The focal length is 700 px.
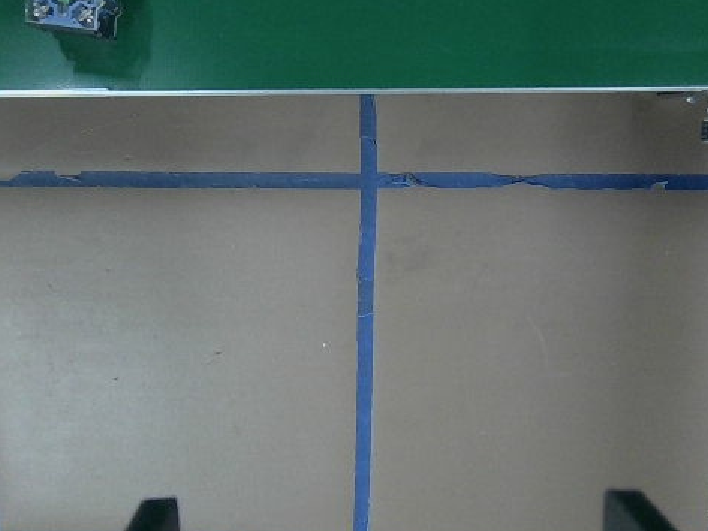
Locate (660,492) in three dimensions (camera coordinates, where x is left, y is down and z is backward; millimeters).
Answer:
(-202, 150, -465)

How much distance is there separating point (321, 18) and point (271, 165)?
0.107 m

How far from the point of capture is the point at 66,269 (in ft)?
1.400

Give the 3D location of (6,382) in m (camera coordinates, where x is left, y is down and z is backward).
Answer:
(0.221, 0.074, -0.438)

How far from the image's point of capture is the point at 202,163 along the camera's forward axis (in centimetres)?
41.9

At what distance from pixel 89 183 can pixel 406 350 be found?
222 millimetres

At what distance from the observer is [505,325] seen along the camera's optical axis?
0.443 m

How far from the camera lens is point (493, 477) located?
0.460 meters

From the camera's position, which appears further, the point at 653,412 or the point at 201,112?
the point at 653,412

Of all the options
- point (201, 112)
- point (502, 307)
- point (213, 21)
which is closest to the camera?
point (213, 21)

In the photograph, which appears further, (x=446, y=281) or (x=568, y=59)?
(x=446, y=281)

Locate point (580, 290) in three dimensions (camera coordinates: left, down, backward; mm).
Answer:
(-141, 16, -440)

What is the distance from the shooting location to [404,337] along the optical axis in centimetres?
44.2

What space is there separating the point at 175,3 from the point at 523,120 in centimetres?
21.1

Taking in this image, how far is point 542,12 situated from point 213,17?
161 mm

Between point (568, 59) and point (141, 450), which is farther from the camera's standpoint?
point (141, 450)

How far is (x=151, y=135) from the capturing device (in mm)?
415

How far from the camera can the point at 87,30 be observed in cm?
32.4

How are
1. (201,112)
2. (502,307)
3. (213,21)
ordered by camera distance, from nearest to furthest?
(213,21) → (201,112) → (502,307)

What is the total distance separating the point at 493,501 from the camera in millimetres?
463

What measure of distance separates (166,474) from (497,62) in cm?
32.4

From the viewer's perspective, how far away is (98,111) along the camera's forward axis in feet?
1.348

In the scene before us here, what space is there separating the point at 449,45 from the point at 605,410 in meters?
0.258
